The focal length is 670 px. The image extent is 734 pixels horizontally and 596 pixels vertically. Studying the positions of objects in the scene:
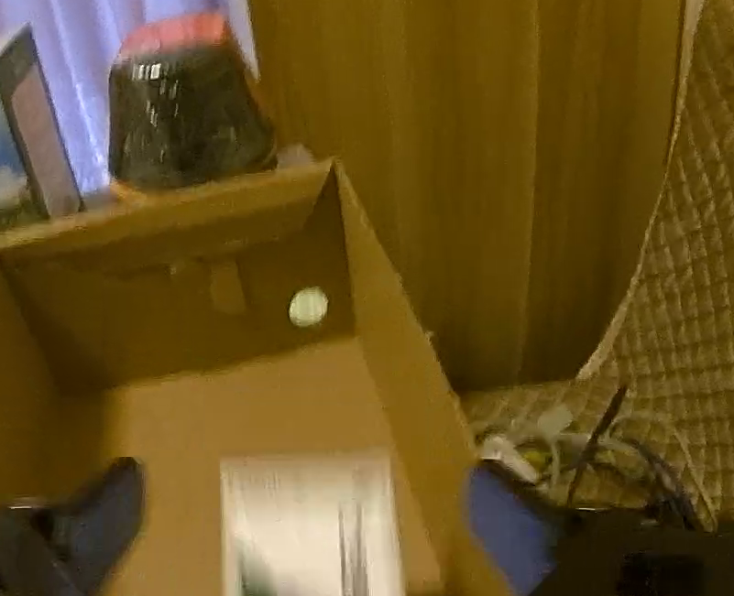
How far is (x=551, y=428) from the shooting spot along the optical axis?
75.3cm

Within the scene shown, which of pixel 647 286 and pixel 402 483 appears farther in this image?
pixel 647 286

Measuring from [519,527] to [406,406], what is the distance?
0.220 m

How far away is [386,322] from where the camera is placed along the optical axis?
33.0cm

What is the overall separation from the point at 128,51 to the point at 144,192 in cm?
10.9

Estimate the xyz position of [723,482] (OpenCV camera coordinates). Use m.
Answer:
(0.384, 0.193, 0.645)

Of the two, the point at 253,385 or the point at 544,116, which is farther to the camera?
the point at 544,116

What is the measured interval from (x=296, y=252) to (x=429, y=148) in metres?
0.376

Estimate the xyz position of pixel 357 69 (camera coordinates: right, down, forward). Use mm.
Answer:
(-7, -230, 666)

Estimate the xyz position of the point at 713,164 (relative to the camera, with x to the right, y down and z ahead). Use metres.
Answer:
(0.356, -0.136, 0.632)

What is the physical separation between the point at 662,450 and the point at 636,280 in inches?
8.13

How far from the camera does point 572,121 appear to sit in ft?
2.499

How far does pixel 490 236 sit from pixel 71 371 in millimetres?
549

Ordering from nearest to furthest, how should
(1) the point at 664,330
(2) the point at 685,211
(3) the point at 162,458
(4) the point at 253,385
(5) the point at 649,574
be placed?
(5) the point at 649,574
(3) the point at 162,458
(4) the point at 253,385
(2) the point at 685,211
(1) the point at 664,330

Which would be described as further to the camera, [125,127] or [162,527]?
[125,127]

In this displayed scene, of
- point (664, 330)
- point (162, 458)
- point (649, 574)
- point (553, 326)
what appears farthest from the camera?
point (553, 326)

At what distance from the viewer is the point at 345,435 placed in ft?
1.288

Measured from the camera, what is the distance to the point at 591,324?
3.157ft

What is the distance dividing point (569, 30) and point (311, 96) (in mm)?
295

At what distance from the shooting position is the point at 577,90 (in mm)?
739

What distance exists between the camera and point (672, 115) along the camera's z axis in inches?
30.83

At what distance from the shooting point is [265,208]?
0.382 metres

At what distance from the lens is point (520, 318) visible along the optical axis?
92.2cm
